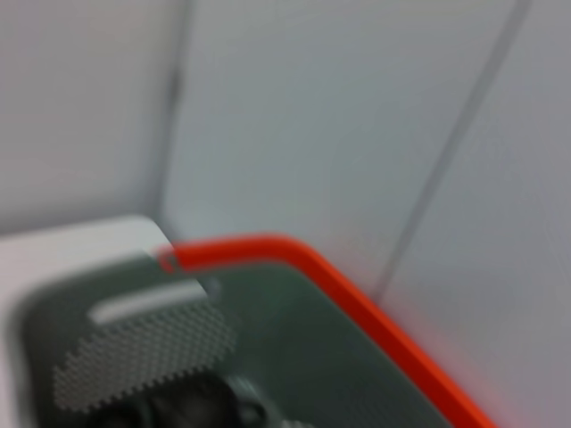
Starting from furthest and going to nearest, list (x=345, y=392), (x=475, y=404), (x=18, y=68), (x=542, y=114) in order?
1. (x=18, y=68)
2. (x=345, y=392)
3. (x=475, y=404)
4. (x=542, y=114)

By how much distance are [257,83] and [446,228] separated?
0.27 meters

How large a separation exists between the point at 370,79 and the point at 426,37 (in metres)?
0.06

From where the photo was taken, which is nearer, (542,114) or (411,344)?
(542,114)

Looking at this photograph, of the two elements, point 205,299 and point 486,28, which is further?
point 205,299

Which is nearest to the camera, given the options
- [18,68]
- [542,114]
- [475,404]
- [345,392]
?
[542,114]

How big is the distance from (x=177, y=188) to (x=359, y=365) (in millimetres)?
413

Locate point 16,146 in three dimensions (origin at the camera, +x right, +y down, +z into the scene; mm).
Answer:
(-320, -81, 637)

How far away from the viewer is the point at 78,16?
58.0cm

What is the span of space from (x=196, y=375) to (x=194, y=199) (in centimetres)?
27.2

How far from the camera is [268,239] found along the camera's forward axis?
497 mm

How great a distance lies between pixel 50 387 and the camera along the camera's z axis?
421 millimetres

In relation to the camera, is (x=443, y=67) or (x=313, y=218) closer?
(x=443, y=67)

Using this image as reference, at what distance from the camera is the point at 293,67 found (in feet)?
1.74

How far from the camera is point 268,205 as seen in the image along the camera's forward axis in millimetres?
595

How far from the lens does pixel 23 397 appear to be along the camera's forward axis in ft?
1.10

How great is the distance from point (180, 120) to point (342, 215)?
0.33 metres

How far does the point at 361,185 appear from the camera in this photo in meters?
0.48

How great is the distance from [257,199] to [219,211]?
9.6 centimetres

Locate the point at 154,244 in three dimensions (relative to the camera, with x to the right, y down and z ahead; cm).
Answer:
(-19.0, 4.1, 75.6)

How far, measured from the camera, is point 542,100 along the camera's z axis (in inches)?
13.47

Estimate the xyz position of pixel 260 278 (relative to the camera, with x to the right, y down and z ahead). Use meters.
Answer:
(-0.029, 0.059, 0.501)

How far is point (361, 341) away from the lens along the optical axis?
461 millimetres
